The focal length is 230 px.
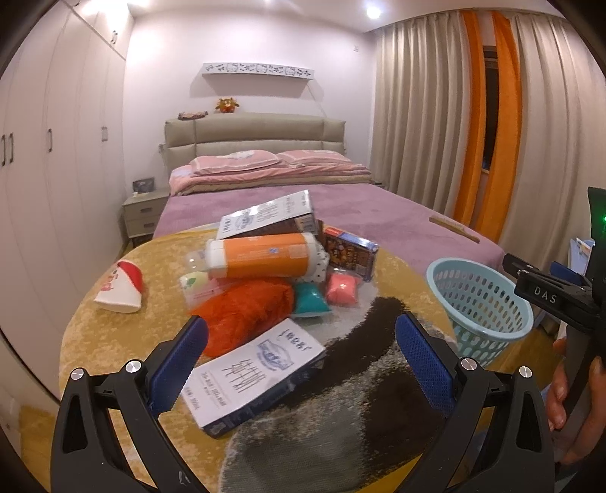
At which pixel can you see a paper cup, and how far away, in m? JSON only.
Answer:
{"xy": [121, 284], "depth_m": 0.252}

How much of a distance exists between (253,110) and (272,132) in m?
0.359

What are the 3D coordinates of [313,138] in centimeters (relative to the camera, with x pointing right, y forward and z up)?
(10.9, 230.7, 121.4)

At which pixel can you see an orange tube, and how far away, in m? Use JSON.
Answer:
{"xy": [261, 255], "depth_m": 0.232}

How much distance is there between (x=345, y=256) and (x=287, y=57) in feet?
8.553

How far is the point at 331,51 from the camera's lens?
1.994m

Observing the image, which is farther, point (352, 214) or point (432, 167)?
point (432, 167)

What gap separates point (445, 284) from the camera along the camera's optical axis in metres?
0.486

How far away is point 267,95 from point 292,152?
0.825 meters

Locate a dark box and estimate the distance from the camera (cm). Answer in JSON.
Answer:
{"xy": [352, 251], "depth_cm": 34.1}

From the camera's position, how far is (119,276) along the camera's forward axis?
0.257 metres

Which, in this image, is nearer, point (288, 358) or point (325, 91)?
point (288, 358)

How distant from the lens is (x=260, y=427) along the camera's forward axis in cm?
15.8

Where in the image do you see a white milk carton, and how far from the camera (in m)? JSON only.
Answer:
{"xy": [252, 373], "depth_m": 0.177}

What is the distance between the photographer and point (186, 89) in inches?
66.44

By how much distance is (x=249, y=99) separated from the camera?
1.999 meters

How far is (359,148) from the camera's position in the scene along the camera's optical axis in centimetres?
271.5

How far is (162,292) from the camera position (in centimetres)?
29.9

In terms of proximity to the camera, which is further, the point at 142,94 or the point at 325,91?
the point at 325,91

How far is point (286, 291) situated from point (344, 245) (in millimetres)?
130

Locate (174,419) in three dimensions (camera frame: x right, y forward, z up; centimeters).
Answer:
(-11.8, 14.8, -15.4)

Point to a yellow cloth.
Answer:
(94,311)

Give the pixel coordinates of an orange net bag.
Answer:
(246, 311)
